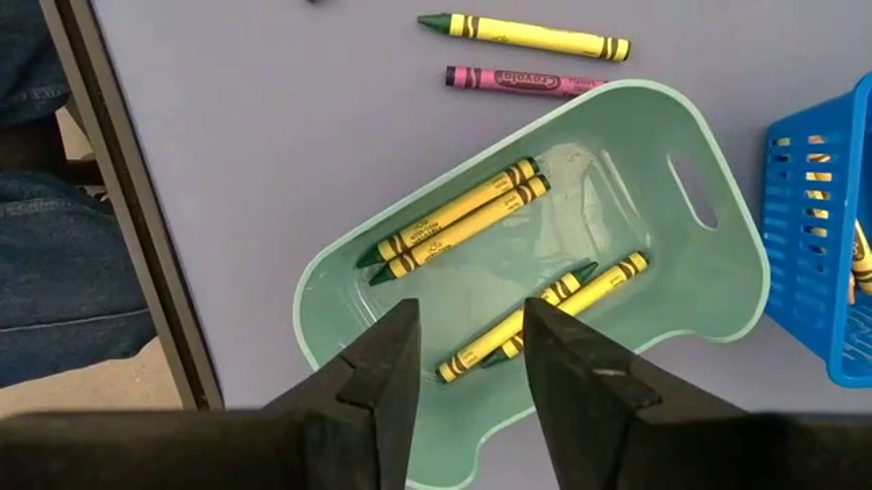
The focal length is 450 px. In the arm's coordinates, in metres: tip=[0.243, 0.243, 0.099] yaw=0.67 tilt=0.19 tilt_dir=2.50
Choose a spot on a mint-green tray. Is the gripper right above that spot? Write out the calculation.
Mint-green tray: at (709, 245)
Going straight down, the gripper lands at: (468, 244)
Error right in the image ≈ 0.093 m
Error up in the image ≈ 0.007 m
Image right, in the arm's axes = (cos(yaw), sin(yaw)) = (cos(0.67), sin(0.67)) = (0.784, 0.621)
Image up, in the arm's axes = (-sin(yaw), cos(yaw)) = (-0.621, 0.784)
Move = error right * image right + error up * image up = 0.093 * (0.784, 0.621) + 0.007 * (-0.621, 0.784) = (0.069, 0.063) m
New position = tip + move = (0.243, 0.243) + (0.069, 0.063) = (0.312, 0.306) m
Length of the move = sqrt(0.069^2 + 0.063^2) = 0.093 m
Lined up (within 0.02 m)? 0.093 >= 0.02, so no
